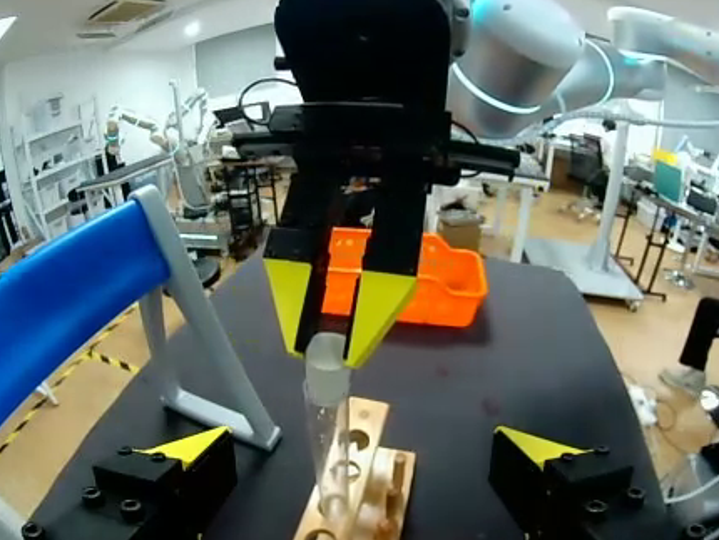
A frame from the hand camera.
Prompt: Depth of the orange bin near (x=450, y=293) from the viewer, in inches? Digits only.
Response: 19.0

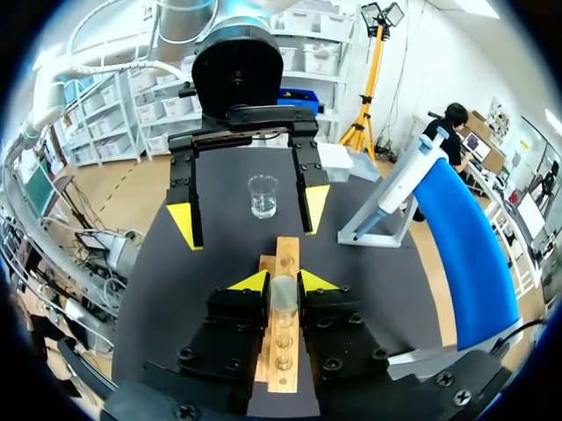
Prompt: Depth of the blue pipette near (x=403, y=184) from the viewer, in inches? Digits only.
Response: 8.2

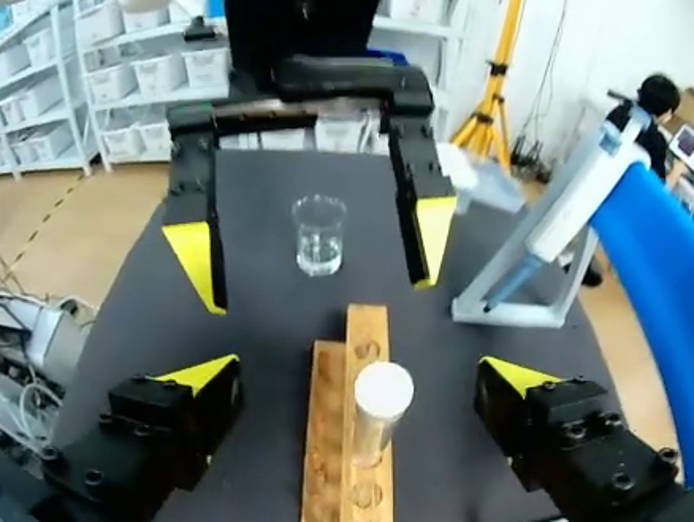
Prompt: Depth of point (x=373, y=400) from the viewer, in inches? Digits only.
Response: 4.4

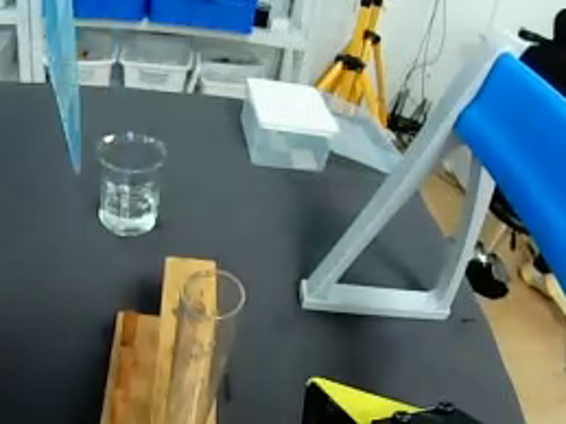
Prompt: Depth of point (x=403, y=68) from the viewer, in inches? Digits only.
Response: 98.9

